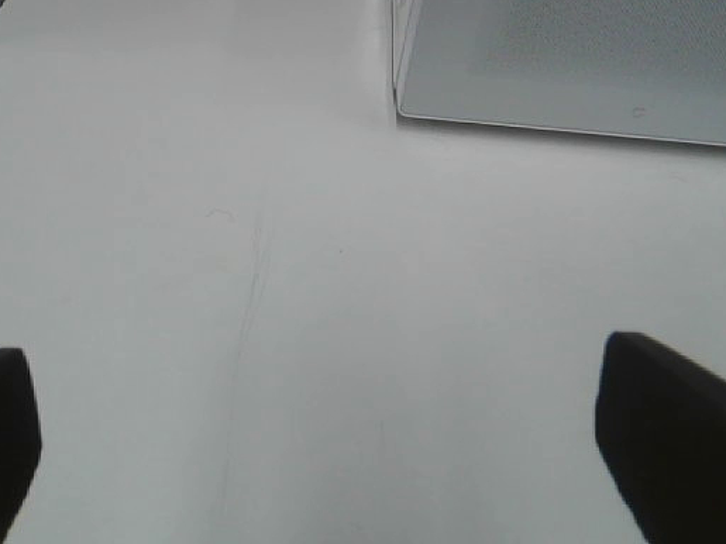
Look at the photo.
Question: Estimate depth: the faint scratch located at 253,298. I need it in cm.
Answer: 42.8 centimetres

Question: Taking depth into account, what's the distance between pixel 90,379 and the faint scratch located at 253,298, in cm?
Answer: 10.3 centimetres

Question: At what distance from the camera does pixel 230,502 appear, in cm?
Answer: 35.3 centimetres

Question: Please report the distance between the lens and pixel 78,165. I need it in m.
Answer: 0.478 metres

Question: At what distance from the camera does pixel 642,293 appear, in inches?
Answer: 18.1 inches

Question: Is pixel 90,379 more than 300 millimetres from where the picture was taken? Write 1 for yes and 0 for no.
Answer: 1

